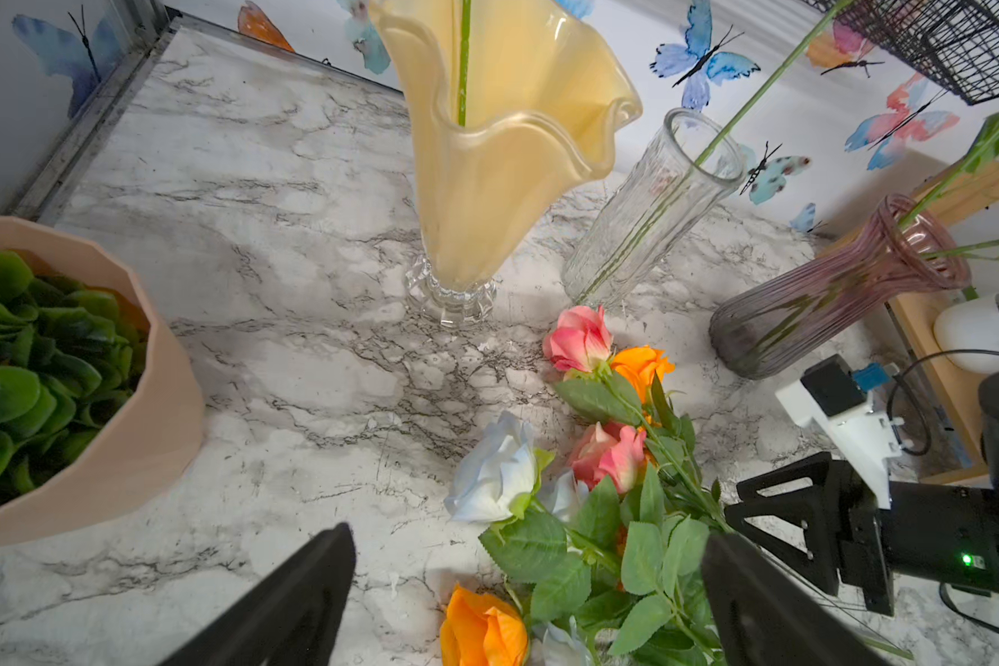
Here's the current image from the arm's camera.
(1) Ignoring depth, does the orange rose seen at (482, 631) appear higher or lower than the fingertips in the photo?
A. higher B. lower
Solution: B. lower
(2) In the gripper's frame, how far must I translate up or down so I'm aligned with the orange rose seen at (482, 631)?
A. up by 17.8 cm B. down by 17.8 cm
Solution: B. down by 17.8 cm
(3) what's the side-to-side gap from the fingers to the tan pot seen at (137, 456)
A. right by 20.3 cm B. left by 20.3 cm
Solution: B. left by 20.3 cm
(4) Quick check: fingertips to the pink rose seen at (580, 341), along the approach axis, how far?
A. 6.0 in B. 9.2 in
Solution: B. 9.2 in
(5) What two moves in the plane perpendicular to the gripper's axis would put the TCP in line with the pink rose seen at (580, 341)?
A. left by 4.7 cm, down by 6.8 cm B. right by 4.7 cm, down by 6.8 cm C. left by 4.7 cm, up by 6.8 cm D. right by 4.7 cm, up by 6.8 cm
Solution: B. right by 4.7 cm, down by 6.8 cm
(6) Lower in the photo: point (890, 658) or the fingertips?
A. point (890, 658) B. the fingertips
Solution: A. point (890, 658)
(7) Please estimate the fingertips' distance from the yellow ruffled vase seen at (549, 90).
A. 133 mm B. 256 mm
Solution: B. 256 mm
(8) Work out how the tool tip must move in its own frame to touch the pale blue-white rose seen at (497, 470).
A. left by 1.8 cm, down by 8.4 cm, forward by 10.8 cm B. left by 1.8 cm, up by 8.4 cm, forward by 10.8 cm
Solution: A. left by 1.8 cm, down by 8.4 cm, forward by 10.8 cm
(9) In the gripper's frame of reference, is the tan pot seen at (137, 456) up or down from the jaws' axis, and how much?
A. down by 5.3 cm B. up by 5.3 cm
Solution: A. down by 5.3 cm
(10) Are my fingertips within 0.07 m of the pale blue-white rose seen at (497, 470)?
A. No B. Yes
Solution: A. No
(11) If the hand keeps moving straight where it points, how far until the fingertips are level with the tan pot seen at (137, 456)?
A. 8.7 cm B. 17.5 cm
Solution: A. 8.7 cm
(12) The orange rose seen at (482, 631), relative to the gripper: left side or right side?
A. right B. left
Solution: B. left
